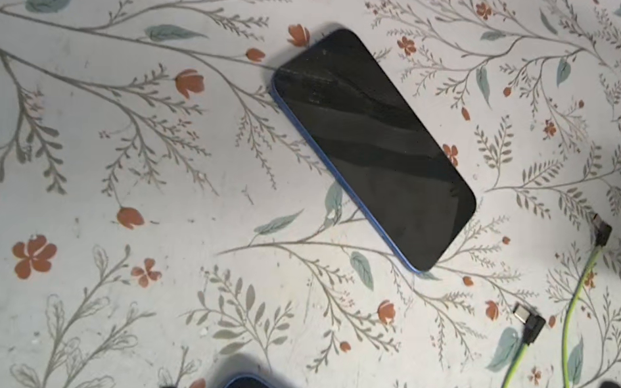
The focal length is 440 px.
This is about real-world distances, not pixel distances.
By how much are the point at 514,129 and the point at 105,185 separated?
0.28 meters

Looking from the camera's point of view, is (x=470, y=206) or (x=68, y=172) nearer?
(x=68, y=172)

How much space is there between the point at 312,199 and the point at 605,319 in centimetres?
23.8

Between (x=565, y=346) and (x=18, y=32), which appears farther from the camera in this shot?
(x=565, y=346)

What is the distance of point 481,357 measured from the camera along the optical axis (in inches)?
10.73

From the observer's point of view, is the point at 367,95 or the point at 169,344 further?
the point at 367,95

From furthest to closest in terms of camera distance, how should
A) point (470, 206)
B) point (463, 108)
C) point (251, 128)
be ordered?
point (463, 108) > point (470, 206) > point (251, 128)

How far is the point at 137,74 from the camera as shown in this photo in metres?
0.25

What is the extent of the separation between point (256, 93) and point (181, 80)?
0.04m

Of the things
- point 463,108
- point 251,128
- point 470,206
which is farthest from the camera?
point 463,108

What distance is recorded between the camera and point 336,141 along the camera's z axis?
26.9 centimetres

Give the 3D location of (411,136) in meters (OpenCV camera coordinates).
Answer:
(0.068, -0.036, 0.285)

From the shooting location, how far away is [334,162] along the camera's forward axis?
266mm

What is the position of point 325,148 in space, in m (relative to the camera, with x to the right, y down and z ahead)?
(0.011, -0.026, 0.266)

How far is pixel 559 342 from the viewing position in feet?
0.96

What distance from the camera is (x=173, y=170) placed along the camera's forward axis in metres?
0.25

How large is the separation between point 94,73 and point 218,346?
0.473 feet

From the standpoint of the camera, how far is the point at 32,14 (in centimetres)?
24.3

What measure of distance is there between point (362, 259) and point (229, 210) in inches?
3.18

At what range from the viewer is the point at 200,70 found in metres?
0.26

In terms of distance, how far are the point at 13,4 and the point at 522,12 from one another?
0.35 m

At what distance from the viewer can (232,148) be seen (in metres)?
0.26

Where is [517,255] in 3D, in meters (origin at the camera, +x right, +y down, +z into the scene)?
(0.148, 0.041, 0.298)
